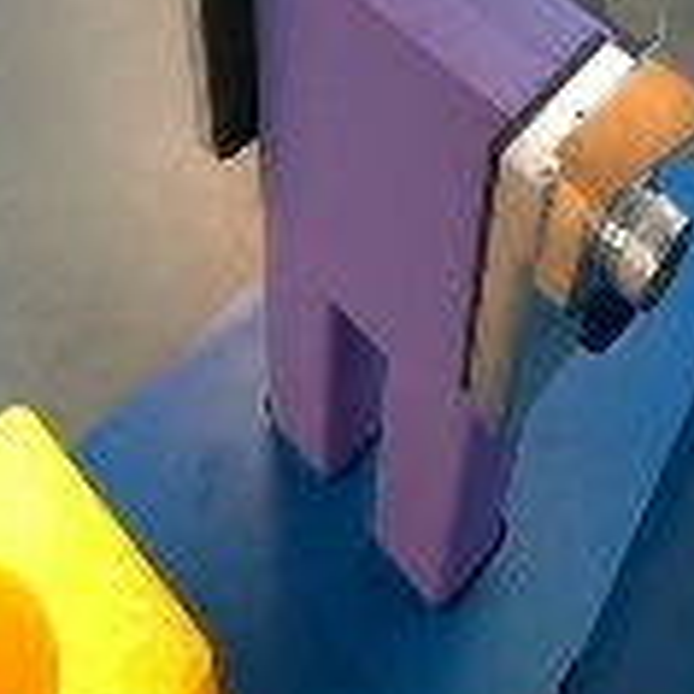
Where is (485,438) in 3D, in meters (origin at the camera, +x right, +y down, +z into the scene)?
(0.024, 0.012, 0.157)

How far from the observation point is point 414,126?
130 millimetres

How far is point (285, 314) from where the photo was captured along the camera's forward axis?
18.4 centimetres

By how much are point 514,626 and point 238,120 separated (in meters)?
0.092

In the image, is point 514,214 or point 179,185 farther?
point 179,185

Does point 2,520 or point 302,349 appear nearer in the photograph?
point 2,520

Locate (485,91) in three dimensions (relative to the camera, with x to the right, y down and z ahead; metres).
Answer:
(0.018, -0.024, 0.118)

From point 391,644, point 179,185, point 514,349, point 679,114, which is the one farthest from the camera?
point 179,185

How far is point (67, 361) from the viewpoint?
0.273 meters

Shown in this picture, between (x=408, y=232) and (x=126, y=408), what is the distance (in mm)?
91

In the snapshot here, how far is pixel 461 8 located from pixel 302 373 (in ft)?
0.251

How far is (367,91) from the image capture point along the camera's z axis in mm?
135

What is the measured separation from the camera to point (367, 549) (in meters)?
0.191

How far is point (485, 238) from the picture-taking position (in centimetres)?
12.8

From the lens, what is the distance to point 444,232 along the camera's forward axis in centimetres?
13.5

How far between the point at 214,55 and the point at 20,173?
18.4 centimetres

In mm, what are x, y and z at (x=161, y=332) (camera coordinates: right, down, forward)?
(-57, -3, 280)

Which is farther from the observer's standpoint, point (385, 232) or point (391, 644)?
point (391, 644)

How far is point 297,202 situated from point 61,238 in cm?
15.8

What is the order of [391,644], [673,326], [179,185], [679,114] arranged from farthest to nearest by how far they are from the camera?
[179,185] > [673,326] > [391,644] > [679,114]

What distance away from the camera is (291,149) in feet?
0.516

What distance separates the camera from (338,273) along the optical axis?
16.2 cm

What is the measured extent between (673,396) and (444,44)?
0.383ft
